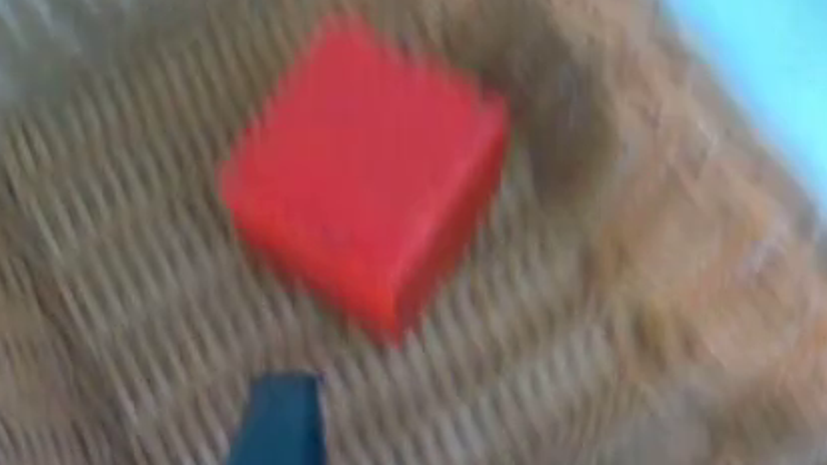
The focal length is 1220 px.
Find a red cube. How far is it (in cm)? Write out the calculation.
Pixel: (361, 181)
Endpoints: (298, 278), (439, 66)
Apparent size = √((439 - 298)² + (278 - 66)²) = 255 px
Physical size ≈ 6.3 cm
Distance = focal length · physical size / apparent size = 1220 · 6.3 / 255 = 30.1 cm
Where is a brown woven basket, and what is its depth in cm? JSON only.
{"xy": [27, 75], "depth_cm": 35.0}
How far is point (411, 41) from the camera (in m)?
0.35
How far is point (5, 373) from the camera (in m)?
0.30
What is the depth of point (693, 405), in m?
0.30
